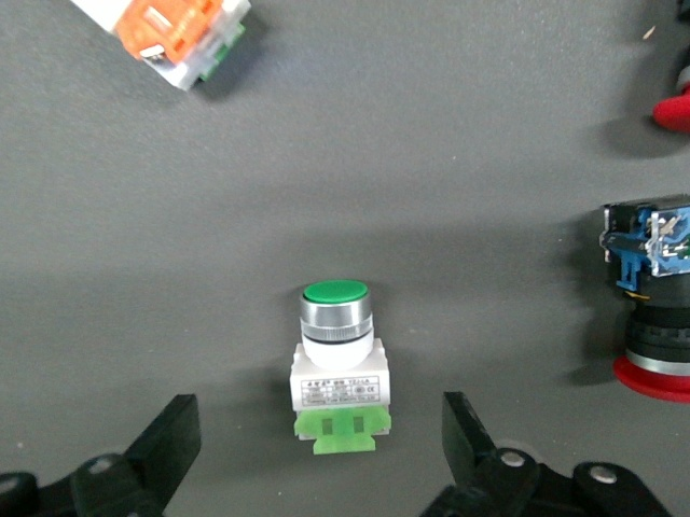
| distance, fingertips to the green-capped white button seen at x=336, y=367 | 2.6 cm. |
